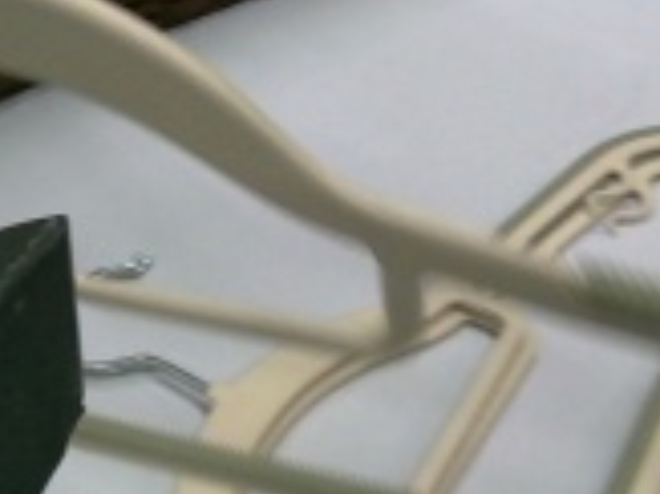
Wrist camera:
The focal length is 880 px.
Of the two, pixel (289, 30) and pixel (313, 127), the farther is pixel (289, 30).
The photo places pixel (378, 34) at a depth of 44.0 centimeters.
Between pixel (236, 346) and pixel (544, 14), the one lying at greater depth is pixel (544, 14).
The distance separating pixel (378, 34) and pixel (378, 163) is roughly 10.4 centimeters.
Along the camera's viewing axis, pixel (504, 147) is 37.0 centimeters out.
